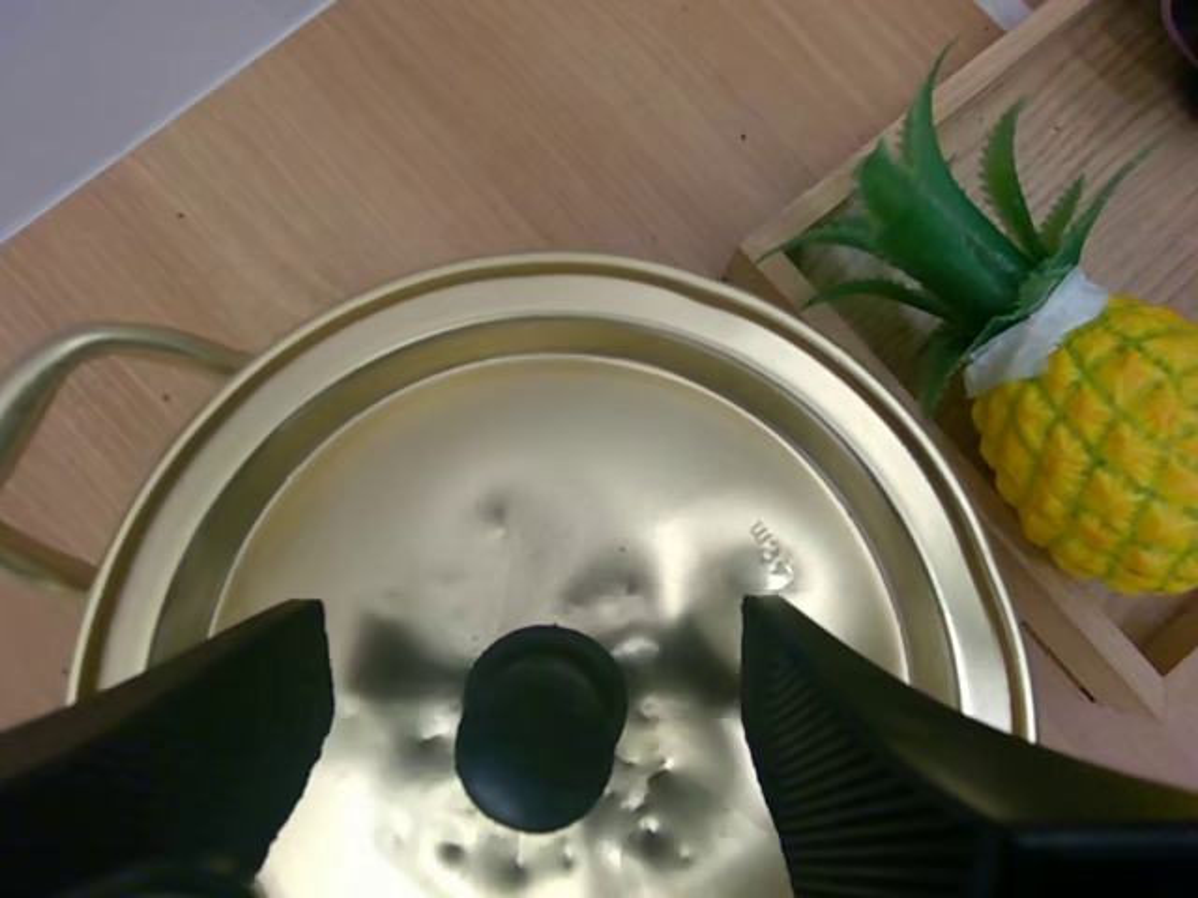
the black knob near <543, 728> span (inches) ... 1.3
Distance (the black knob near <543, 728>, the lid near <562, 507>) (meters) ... 0.044
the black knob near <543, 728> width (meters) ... 0.023
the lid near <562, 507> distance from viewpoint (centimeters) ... 13.6
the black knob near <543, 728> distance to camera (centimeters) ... 10.3
